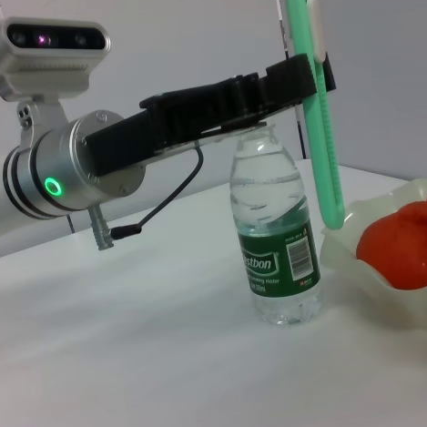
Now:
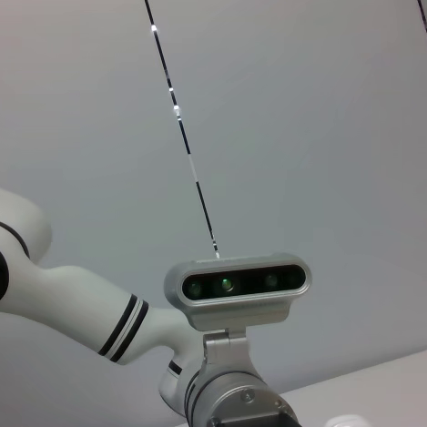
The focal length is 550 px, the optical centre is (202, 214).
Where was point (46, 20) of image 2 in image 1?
out of view
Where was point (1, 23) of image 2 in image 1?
out of view
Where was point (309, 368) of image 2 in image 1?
[123, 202]
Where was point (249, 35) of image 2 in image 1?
out of view
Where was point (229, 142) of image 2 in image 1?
out of view
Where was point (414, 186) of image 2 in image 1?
[229, 18]
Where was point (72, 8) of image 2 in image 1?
out of view
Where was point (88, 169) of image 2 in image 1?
out of view
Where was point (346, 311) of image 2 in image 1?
hidden
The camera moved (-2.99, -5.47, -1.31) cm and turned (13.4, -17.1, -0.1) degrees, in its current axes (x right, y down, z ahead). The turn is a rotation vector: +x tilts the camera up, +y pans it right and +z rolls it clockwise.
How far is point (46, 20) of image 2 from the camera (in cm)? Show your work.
Match in image 1: out of view, so can't triangulate
Depth: about 78.4 cm
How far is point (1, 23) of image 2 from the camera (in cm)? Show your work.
Match in image 1: out of view, so can't triangulate
Depth: about 77.9 cm
